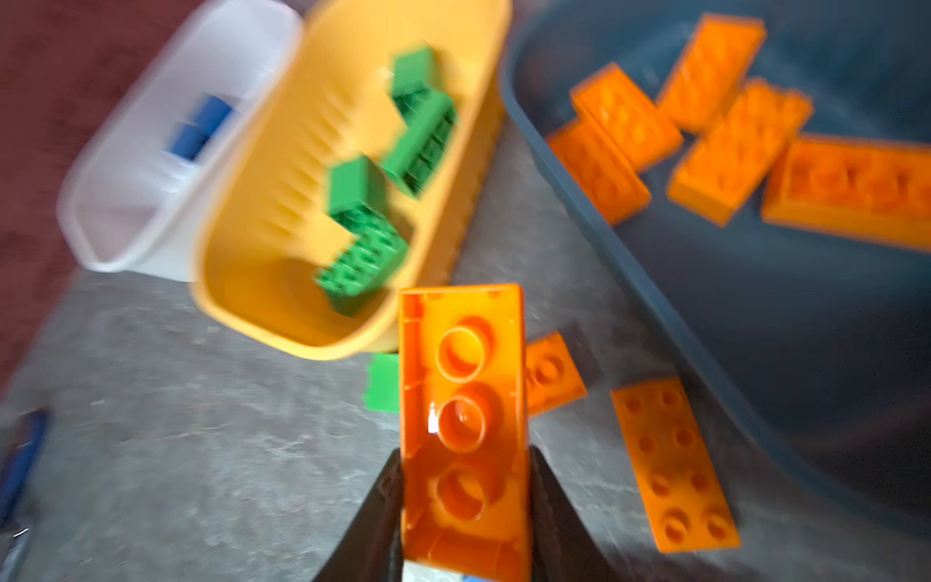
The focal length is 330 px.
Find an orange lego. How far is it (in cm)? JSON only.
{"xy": [677, 479], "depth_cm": 14.4}
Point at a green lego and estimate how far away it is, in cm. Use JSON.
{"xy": [357, 180], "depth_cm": 22.5}
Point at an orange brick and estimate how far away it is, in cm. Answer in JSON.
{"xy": [729, 160], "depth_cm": 16.5}
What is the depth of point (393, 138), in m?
0.270
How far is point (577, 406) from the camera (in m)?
0.174
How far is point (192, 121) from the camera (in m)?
0.324
